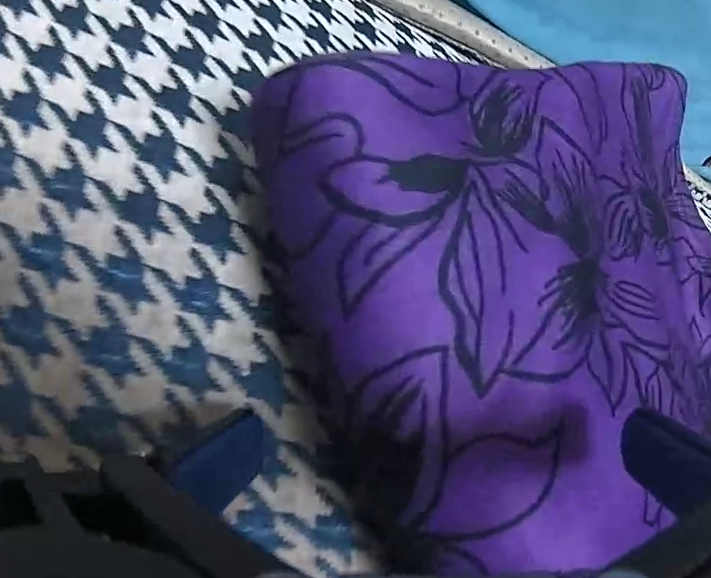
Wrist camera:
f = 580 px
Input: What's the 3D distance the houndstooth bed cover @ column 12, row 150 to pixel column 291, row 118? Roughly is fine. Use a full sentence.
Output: In the real scene, the houndstooth bed cover @ column 12, row 150 and pixel column 291, row 118 are separated by 9 centimetres, point to point.
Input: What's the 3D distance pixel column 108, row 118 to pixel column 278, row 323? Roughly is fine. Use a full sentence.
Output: In the real scene, pixel column 108, row 118 and pixel column 278, row 323 are separated by 9 centimetres, point to point.
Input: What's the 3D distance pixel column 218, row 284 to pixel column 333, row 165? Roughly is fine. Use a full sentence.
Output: In the real scene, pixel column 218, row 284 and pixel column 333, row 165 are separated by 5 centimetres, point to point.
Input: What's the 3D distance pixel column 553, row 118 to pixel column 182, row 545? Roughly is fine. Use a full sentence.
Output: In the real scene, pixel column 553, row 118 and pixel column 182, row 545 are separated by 19 centimetres, point to point.
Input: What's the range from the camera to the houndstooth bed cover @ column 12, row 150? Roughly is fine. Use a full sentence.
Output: The camera depth at the houndstooth bed cover @ column 12, row 150 is 15 centimetres.
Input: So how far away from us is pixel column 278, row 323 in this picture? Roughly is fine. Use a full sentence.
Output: The estimated depth of pixel column 278, row 323 from the camera is 18 centimetres.
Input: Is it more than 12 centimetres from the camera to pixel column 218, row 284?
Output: yep
